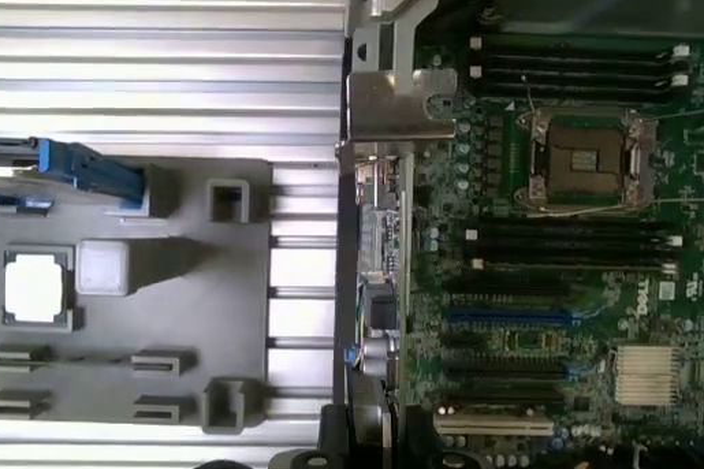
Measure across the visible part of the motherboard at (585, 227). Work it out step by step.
Physical size ≈ 30.3 cm
Edge pixels: (585, 38), (585, 445)
Size in the image = 445 − 38 = 407 px
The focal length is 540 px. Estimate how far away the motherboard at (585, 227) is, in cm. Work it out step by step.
Distance from the camera = focal length × physical size ÷ size in the image = 540 × 30.3 ÷ 407 = 40.2 cm
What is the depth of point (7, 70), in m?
0.41
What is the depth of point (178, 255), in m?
0.40
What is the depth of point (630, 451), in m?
0.40
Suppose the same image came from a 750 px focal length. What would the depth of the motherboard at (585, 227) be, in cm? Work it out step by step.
Distance from the camera = focal length × physical size ÷ size in the image = 750 × 30.3 ÷ 407 = 55.8 cm
